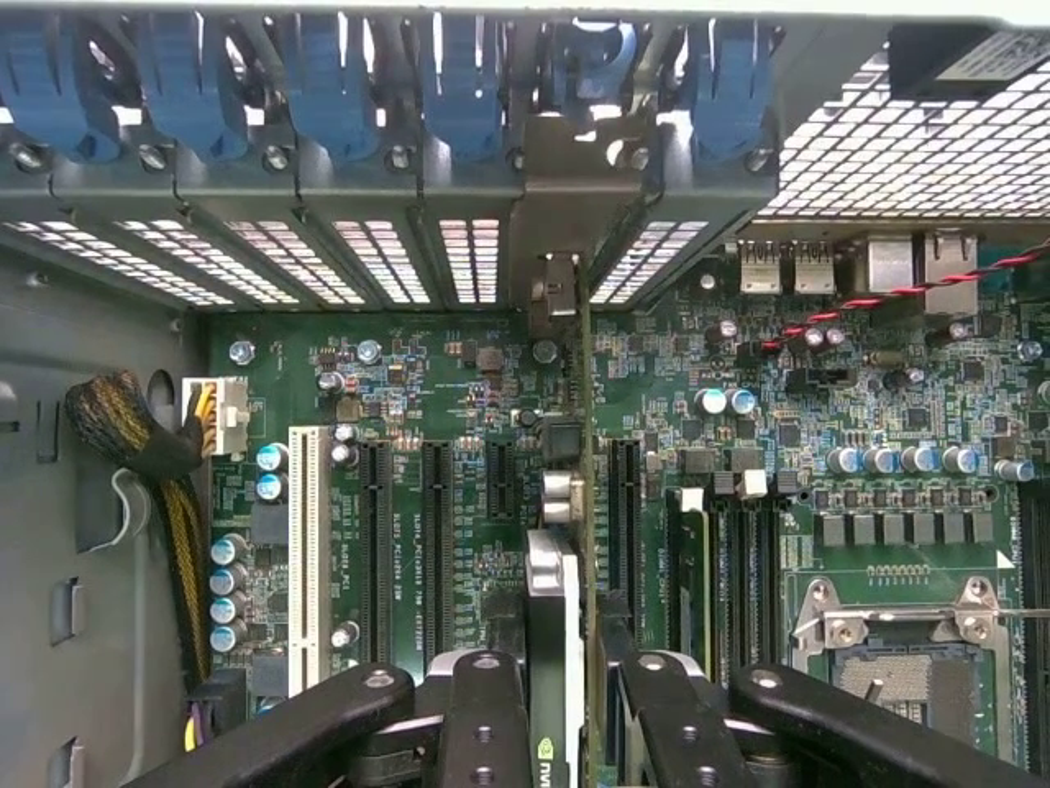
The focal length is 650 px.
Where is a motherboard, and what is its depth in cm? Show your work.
Position in the image: (808, 504)
Edge pixels: (212, 464), (1020, 521)
Span in the image = sqrt((1020 - 212)**2 + (521 - 464)**2) = 810 px
Physical span ~ 27.7 cm
Distance from the camera = focal length * physical span / span in the image = 650 * 27.7 / 810 = 22.2 cm
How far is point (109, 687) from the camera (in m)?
0.168
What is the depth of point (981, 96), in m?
0.096
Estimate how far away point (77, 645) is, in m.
0.156
